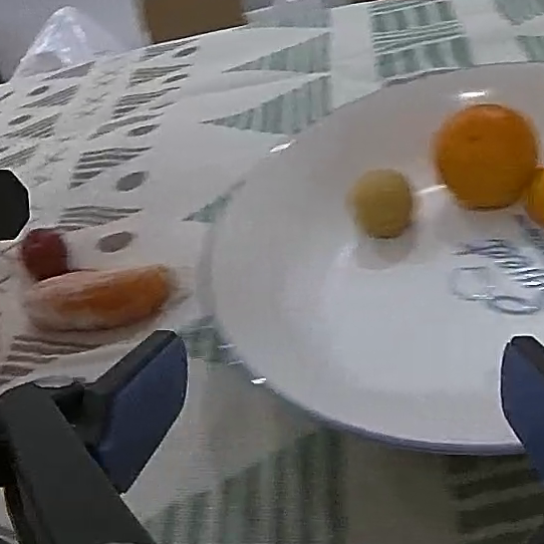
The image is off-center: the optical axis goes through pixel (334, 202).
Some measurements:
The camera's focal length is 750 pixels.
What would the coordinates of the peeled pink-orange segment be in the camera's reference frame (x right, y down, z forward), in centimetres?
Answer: [-9.5, 5.2, 28.7]
